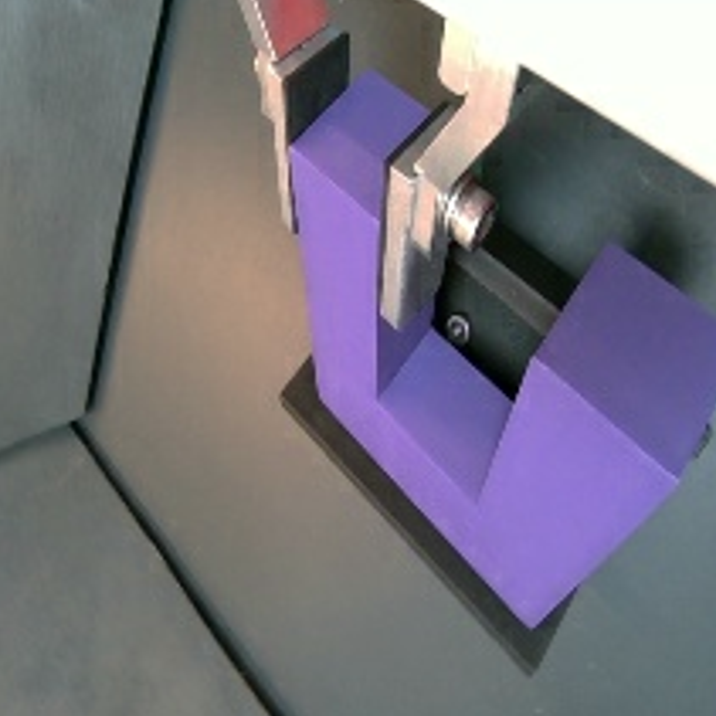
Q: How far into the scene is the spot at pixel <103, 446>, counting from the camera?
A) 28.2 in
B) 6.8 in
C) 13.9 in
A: C
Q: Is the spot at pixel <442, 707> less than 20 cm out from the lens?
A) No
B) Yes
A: A
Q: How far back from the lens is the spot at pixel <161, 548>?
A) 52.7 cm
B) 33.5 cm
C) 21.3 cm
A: B
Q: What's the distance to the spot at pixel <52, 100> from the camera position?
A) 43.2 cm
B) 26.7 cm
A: B
